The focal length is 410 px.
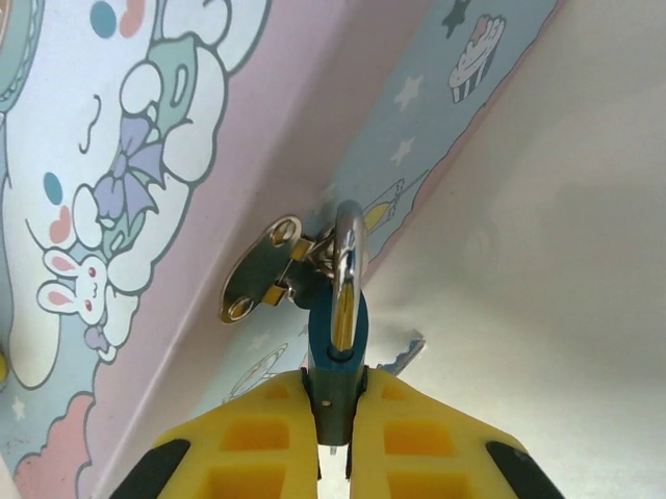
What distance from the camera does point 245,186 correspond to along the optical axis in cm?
6.3

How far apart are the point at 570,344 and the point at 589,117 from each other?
0.056 meters

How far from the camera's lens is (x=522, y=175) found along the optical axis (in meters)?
0.107

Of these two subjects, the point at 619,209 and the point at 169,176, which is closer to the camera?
the point at 169,176

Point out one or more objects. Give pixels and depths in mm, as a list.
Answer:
- padlock (335, 338): 75 mm
- small metal hasp (260, 272): 79 mm

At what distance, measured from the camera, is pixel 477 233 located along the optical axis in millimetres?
114

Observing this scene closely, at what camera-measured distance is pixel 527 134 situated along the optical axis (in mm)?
106

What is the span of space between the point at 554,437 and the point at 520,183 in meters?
0.068

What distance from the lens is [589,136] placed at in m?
0.099

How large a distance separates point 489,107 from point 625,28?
3.3 cm

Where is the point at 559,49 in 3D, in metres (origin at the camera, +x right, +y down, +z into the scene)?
(0.057, -0.050, 0.101)

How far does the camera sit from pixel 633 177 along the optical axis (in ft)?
0.310

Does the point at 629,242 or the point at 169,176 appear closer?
the point at 169,176

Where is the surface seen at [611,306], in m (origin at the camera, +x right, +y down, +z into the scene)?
(0.068, 0.014, 0.098)

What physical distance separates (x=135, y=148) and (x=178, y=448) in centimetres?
5.2

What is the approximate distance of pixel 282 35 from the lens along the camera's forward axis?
0.187ft

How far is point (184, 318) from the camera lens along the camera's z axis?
0.235 feet
